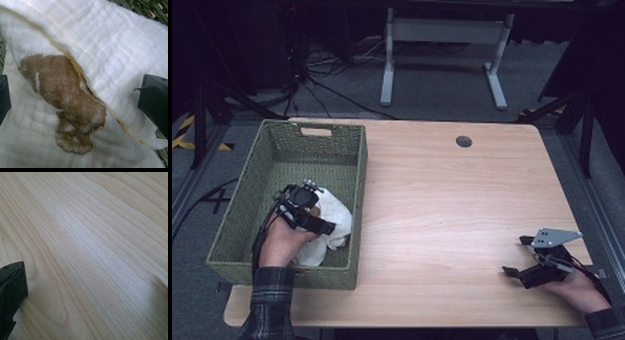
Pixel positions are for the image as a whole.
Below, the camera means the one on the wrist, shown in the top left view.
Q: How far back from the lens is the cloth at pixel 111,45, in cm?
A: About 9.7 centimeters from the camera.
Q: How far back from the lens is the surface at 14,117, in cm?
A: About 9.5 centimeters from the camera.
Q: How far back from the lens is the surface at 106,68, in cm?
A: About 9.3 centimeters from the camera.
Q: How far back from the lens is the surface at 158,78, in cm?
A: About 8.7 centimeters from the camera.
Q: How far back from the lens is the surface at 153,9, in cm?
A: About 12.7 centimeters from the camera.
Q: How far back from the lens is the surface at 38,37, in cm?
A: About 8.0 centimeters from the camera.
